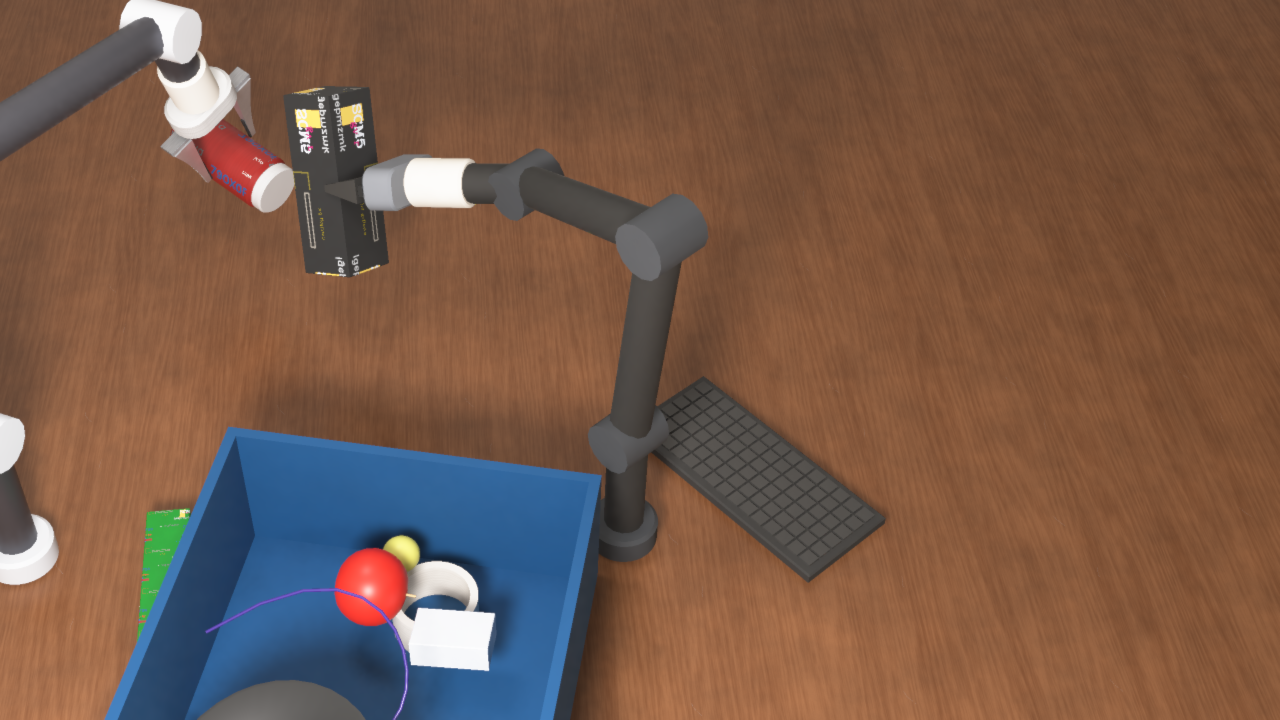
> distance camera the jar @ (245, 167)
1.99 meters
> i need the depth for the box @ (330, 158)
1.88 meters
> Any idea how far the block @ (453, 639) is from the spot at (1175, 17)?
1.70 meters
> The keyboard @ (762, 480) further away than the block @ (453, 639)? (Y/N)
Y
